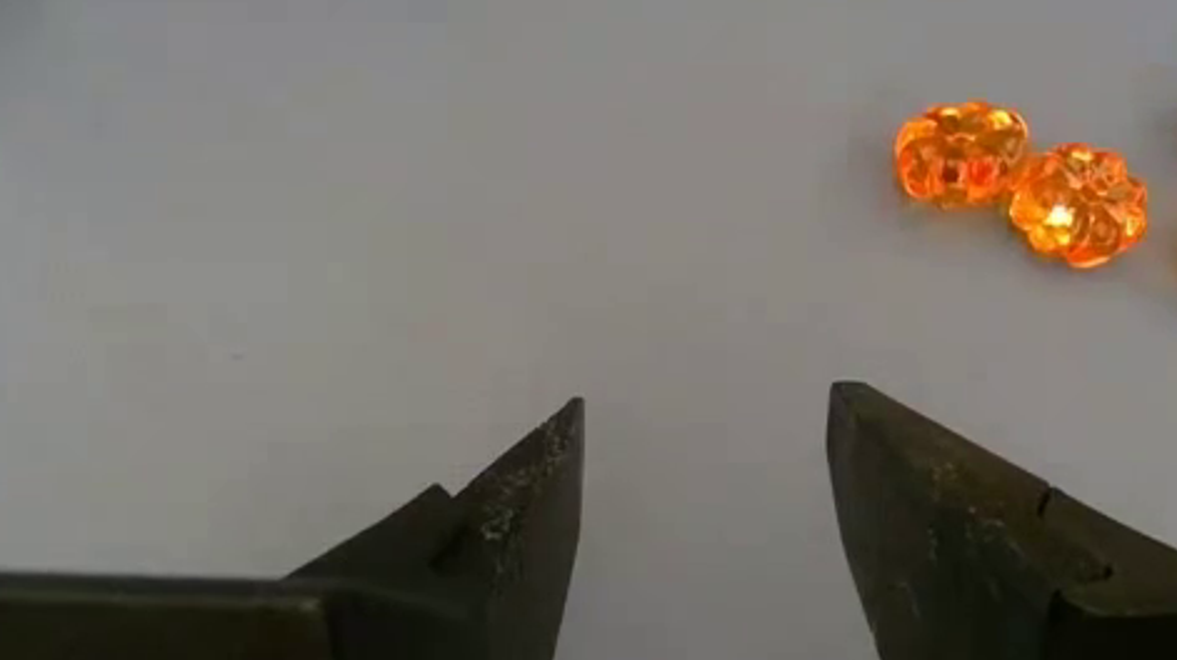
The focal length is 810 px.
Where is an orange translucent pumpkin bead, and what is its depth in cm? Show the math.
Position in the image: (960, 143)
Edge pixels: (895, 155), (1023, 155)
Span in the image = 1023 - 895 = 128 px
Physical span ≈ 2.4 cm
Depth = focal length * physical span / span in the image = 810 * 2.4 / 128 = 15.2 cm
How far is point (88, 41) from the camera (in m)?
0.17
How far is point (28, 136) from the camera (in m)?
0.16
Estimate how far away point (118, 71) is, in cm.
16.9
